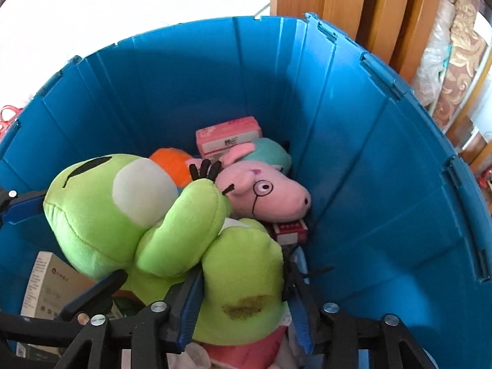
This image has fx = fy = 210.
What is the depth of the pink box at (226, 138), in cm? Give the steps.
Physical size ≈ 11.4 cm
Endpoints: (197, 147), (260, 129)
Apparent size = √((260 − 197)² + (147 − 129)²) = 66 px
Distance = focal length × physical size ÷ apparent size = 210 × 11.4 ÷ 66 = 36.3 cm
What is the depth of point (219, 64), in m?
0.273
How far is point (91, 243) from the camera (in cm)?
9.2
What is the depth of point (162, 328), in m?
0.065
